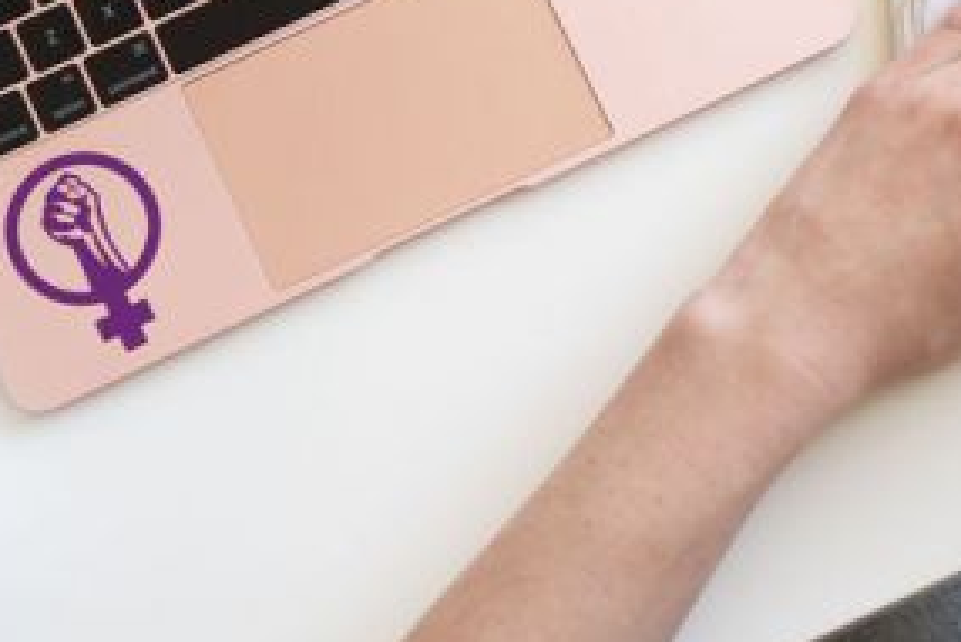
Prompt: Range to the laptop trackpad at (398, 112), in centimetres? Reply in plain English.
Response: Seen from the camera, the laptop trackpad at (398, 112) lies at a depth of 86.6 cm.

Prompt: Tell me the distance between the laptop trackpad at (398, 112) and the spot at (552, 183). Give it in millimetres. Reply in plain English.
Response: In the real scene, the laptop trackpad at (398, 112) and the spot at (552, 183) are separated by 51 mm, point to point.

